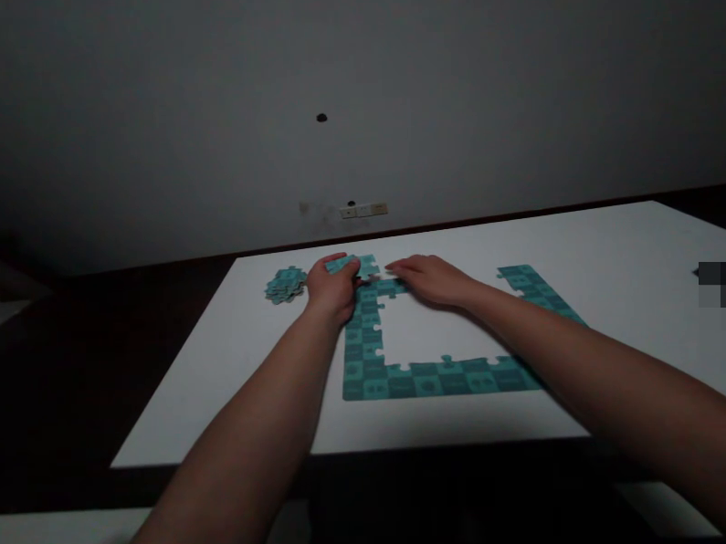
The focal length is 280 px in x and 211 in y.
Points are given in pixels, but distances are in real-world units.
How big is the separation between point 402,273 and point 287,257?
328 mm

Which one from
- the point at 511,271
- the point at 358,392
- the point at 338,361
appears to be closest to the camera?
the point at 358,392

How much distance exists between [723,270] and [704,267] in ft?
0.058

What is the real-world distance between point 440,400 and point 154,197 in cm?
188.5

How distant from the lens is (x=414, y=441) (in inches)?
12.79

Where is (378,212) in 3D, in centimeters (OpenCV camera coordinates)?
(8.2, -42.7, 149.3)

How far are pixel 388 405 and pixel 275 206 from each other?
143.9 cm

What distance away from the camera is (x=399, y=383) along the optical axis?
35.3 cm

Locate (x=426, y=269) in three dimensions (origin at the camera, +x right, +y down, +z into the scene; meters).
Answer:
(0.086, -0.005, 0.391)

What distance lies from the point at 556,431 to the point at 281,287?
1.364 ft

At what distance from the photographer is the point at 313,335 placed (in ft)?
1.201

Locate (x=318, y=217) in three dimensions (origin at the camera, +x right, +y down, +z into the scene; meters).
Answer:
(-0.249, -0.404, 1.535)

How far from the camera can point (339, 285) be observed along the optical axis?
1.345 ft

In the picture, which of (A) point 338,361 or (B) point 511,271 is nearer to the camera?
(A) point 338,361

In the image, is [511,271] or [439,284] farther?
[511,271]

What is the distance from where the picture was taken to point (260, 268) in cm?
62.7

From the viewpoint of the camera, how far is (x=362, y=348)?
1.309ft

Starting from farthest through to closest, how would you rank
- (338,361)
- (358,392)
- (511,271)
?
(511,271), (338,361), (358,392)

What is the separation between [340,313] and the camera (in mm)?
408

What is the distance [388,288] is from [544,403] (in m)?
0.259

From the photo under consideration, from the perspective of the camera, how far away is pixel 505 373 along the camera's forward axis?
0.341 m

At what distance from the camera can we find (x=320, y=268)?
46.0cm
